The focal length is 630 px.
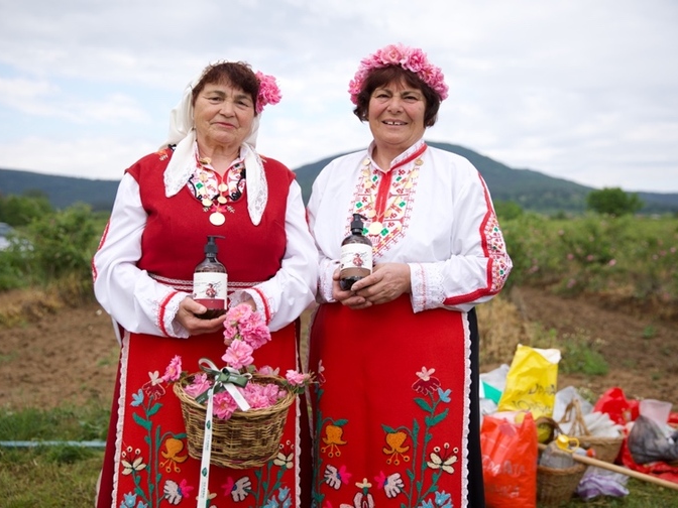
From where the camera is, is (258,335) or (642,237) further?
(642,237)

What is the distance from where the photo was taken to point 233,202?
97.1 inches

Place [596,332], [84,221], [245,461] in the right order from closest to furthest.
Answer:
[245,461] → [596,332] → [84,221]

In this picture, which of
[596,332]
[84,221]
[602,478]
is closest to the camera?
[602,478]

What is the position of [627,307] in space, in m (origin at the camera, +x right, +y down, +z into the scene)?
(3.89, 0.73, 8.54)

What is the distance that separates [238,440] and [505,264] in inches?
47.9

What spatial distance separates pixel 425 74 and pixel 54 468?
3.02 m

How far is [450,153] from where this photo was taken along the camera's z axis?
8.91ft

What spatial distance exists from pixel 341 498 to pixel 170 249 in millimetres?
1192

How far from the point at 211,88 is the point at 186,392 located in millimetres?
1167

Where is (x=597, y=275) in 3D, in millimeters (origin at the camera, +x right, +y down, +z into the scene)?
(3850, 322, 9408)

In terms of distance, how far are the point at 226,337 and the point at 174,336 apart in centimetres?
25

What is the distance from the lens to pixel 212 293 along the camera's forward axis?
2178 mm

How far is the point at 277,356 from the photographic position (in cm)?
251

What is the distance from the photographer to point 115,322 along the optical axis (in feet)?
8.12

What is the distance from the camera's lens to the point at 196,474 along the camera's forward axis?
7.83 ft

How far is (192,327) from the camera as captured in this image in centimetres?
223

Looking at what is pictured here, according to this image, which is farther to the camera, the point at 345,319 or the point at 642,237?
the point at 642,237

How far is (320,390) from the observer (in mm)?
2613

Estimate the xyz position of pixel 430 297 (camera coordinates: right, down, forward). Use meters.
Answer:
(0.35, 0.17, 2.39)

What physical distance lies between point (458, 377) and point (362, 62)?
137 centimetres

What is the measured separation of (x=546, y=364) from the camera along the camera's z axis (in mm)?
3813
